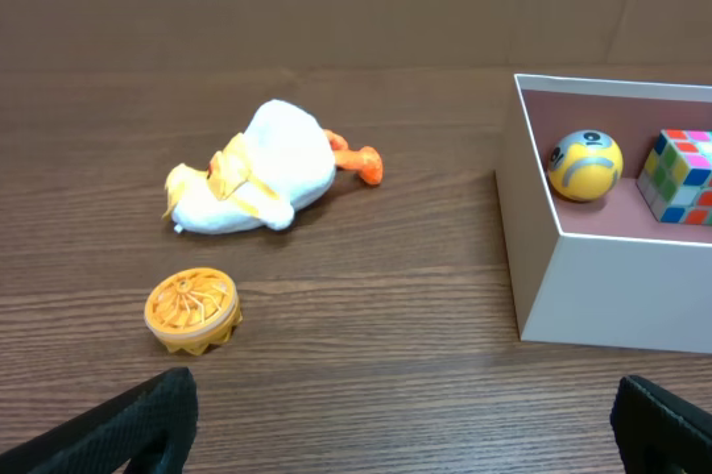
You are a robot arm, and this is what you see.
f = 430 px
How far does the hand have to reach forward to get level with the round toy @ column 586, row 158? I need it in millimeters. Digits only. 257
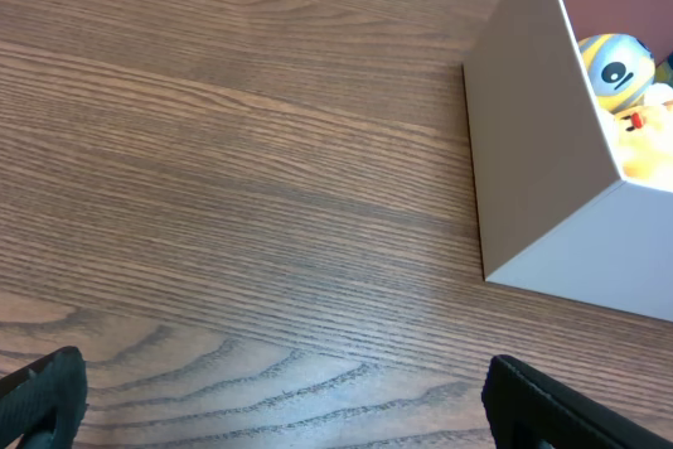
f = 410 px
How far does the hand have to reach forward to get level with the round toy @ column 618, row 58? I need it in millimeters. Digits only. 205
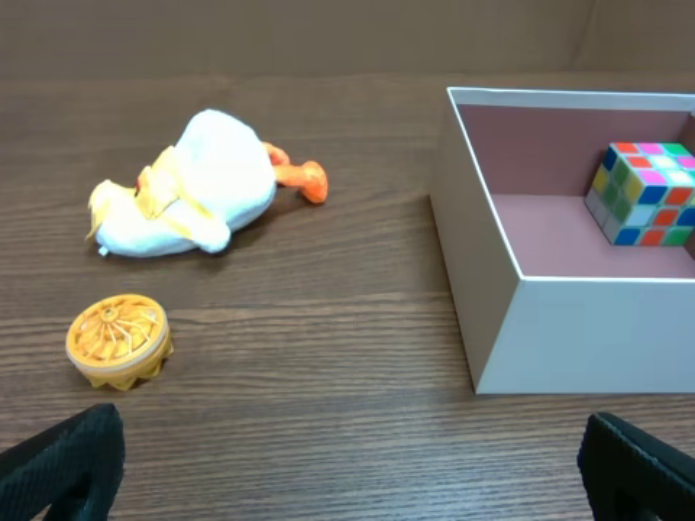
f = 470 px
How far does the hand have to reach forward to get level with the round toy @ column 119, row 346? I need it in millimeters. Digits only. 129
